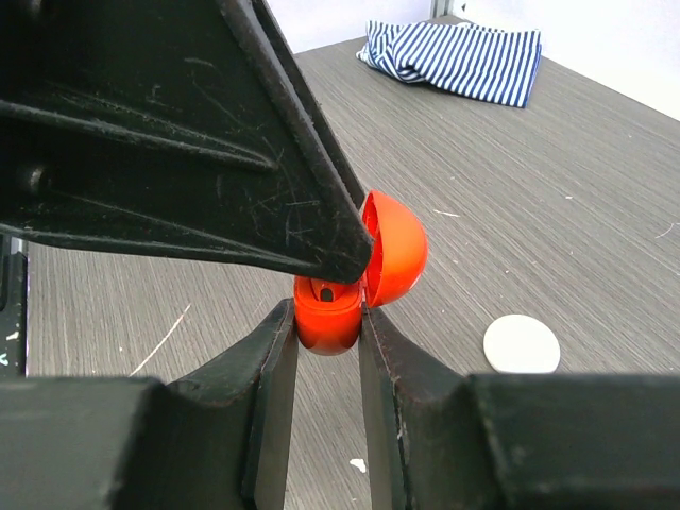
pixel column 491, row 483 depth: 3.3 centimeters
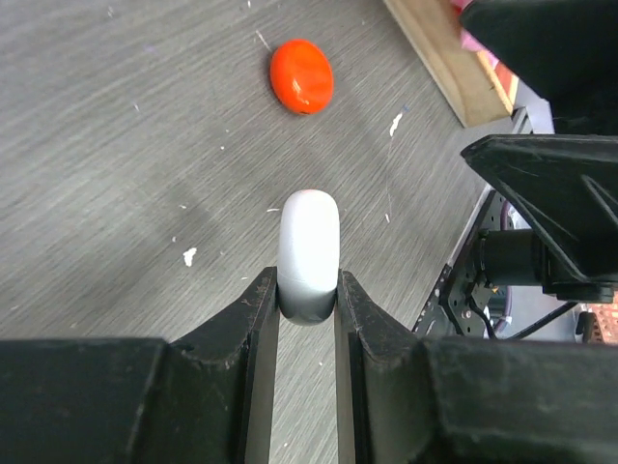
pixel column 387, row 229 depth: 32.9 centimeters
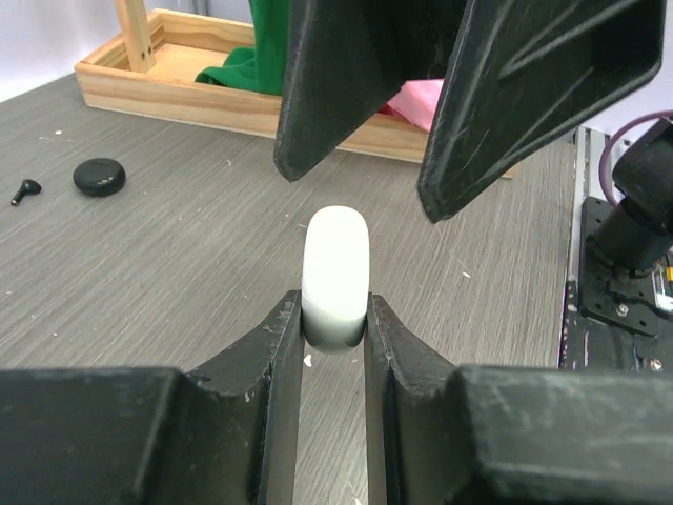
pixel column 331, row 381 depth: 31.6 centimeters
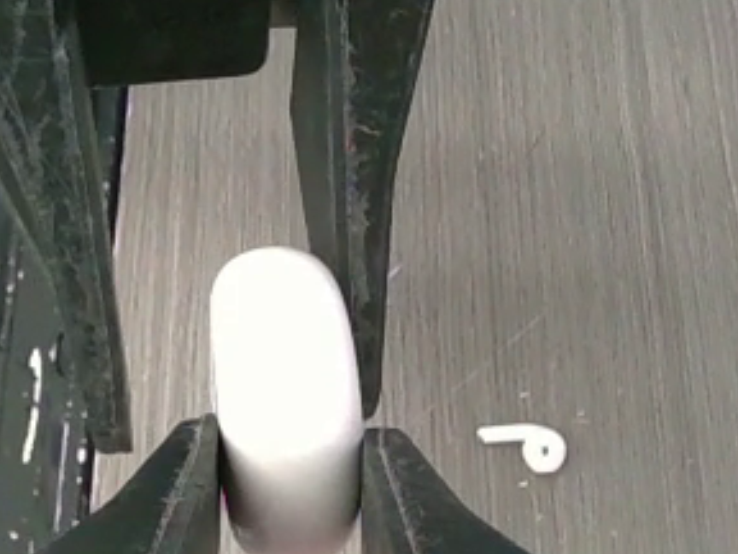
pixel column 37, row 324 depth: 43.2 centimeters
